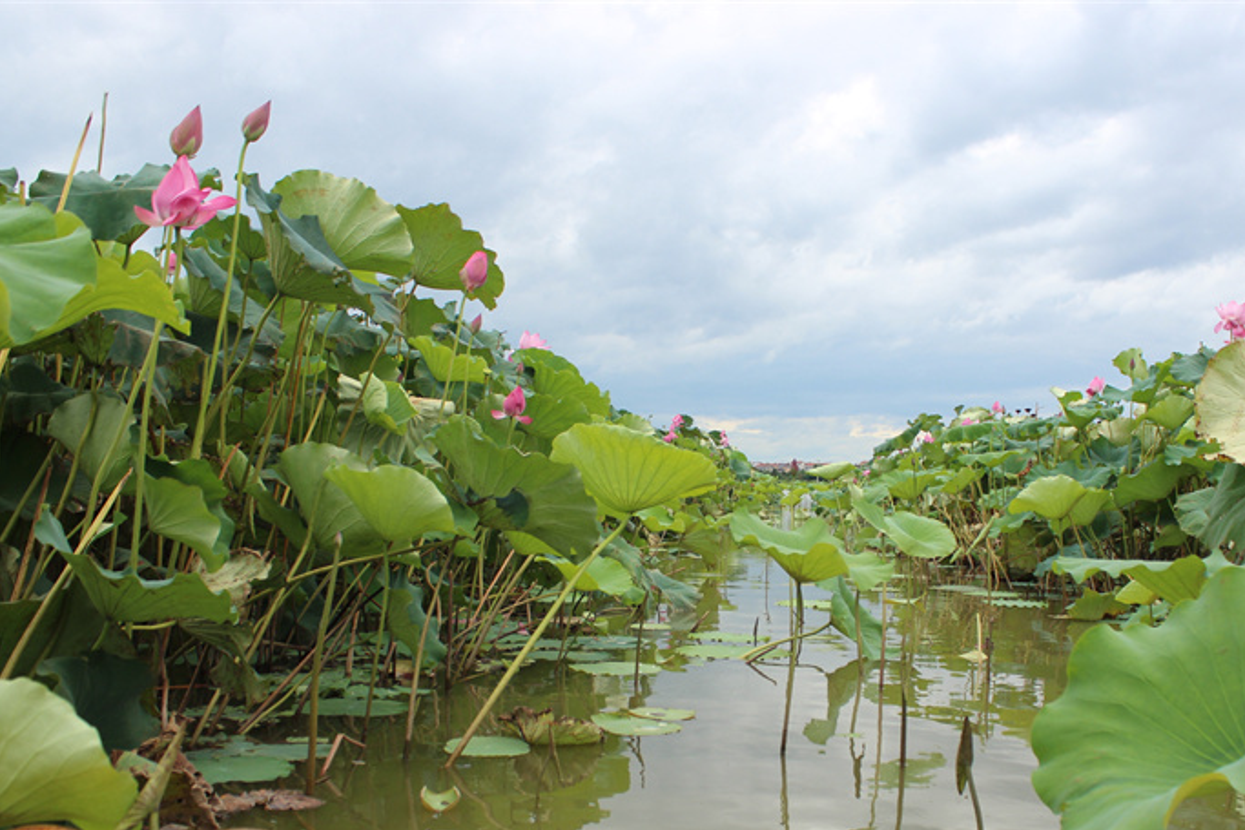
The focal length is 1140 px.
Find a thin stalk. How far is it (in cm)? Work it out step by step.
Pixel: (223, 316)
Edges: (194, 458), (248, 141)
Apparent size = sqrt((248 - 194)**2 + (458 - 141)**2) = 322 px
Real size ~ 45.2 cm
Depth = focal length * real size / apparent size = 1140 * 45.2 / 322 = 160.0 cm
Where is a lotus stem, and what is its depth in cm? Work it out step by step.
Pixel: (529, 648)
Edges: (443, 768), (615, 526)
Apparent size = sqrt((615 - 443)**2 + (768 - 526)**2) = 297 px
Real size ~ 47.9 cm
Depth = focal length * real size / apparent size = 1140 * 47.9 / 297 = 183.9 cm
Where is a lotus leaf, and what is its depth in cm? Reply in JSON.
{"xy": [1198, 706], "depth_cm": 122.7}
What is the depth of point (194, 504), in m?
1.434
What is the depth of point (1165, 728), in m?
1.231
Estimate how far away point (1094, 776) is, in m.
1.195
